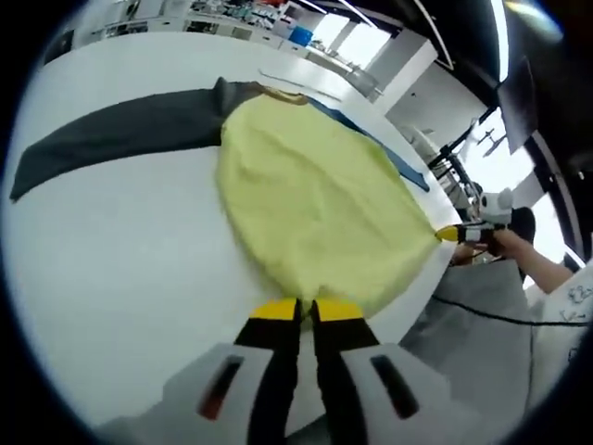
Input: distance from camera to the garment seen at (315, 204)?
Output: 20.8 centimeters
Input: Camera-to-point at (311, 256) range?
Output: 17.0 centimeters
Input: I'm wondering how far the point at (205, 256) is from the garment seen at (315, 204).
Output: 12.4 centimeters
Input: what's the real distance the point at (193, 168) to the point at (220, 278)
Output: 10.7 centimeters
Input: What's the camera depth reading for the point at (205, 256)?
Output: 12.8 centimeters
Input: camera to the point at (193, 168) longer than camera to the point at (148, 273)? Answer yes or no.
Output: Yes
